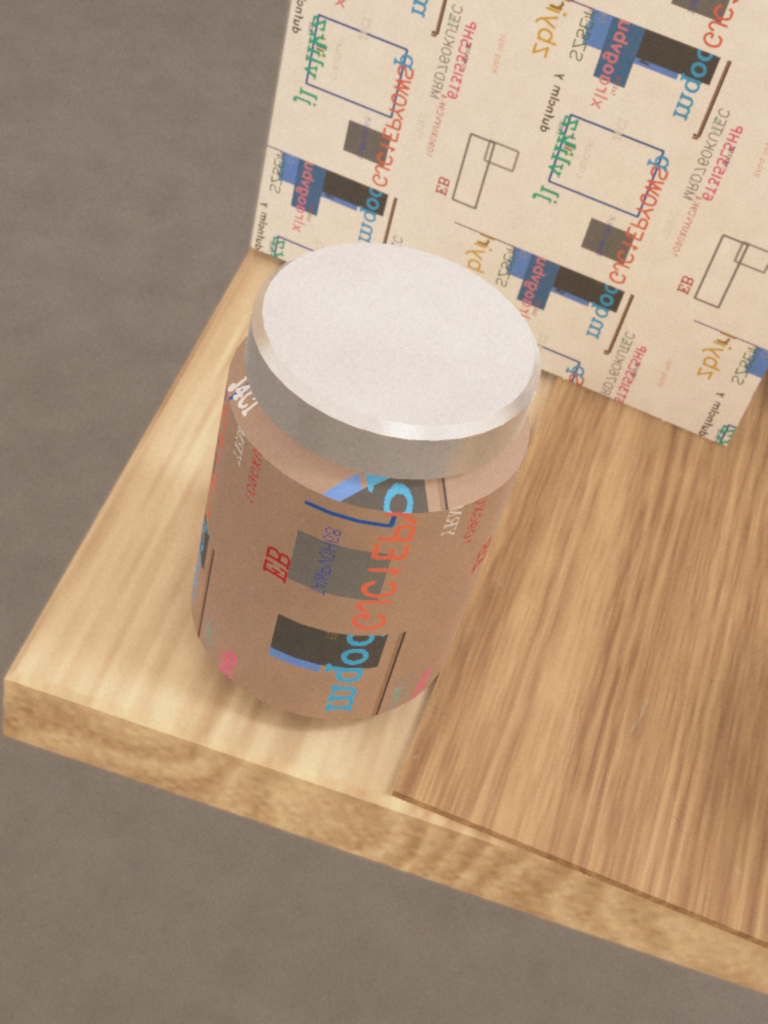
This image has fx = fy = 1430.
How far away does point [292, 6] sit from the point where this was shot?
~0.41 meters

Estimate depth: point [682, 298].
~0.42 meters

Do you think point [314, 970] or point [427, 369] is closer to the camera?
Point [427, 369]

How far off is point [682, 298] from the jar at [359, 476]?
~0.17 meters

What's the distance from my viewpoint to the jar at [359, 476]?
~0.29 meters

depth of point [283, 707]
~0.34 meters

